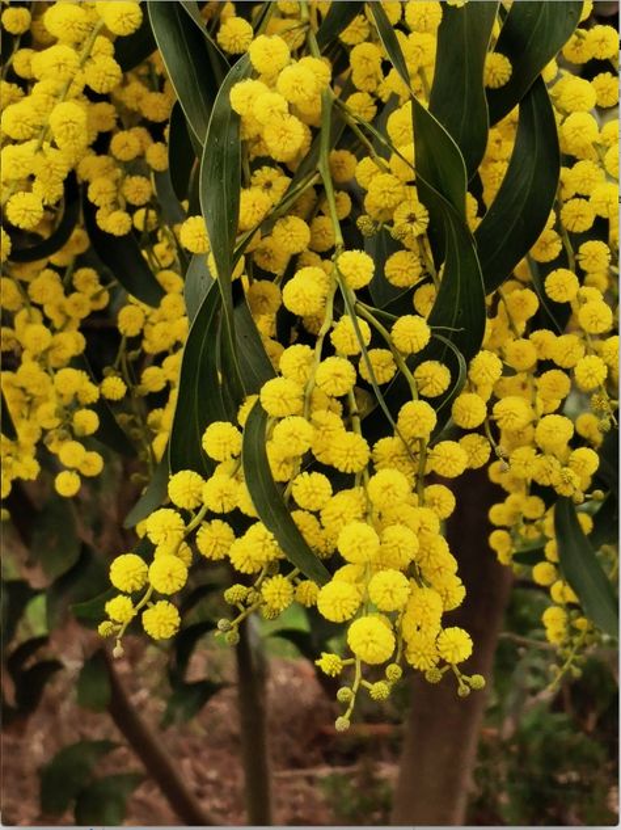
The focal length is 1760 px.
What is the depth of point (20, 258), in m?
0.512
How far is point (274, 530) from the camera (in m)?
0.377
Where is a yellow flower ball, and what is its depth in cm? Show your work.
Position in the image: (371, 640)
Endpoints: (353, 622), (388, 658)
Apparent size = √((388 − 353)² + (658 − 622)²) = 50 px
True size ≈ 1.0 cm
Depth = focal length × true size ÷ apparent size = 1760 × 1.0 ÷ 50 = 35.2 cm
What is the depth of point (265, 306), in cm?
43.7
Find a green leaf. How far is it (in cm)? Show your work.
Position in the image: (222, 178)
Endpoints: (224, 304), (240, 58)
Apparent size = √((240 − 224)² + (304 − 58)²) = 247 px
True size ≈ 5.6 cm
Depth = focal length × true size ÷ apparent size = 1760 × 5.6 ÷ 247 = 39.9 cm
